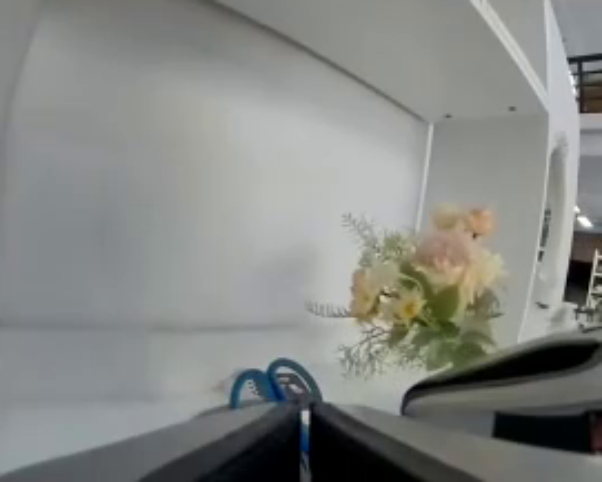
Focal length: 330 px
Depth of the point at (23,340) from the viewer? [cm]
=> Close to 28.6cm.
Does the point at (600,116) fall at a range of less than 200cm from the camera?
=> No.
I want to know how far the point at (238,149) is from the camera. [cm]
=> It's about 43.2cm away.
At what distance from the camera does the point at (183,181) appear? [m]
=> That's 0.393m.
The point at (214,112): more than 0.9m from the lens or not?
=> No.
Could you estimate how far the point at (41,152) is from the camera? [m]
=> It's 0.293m away.
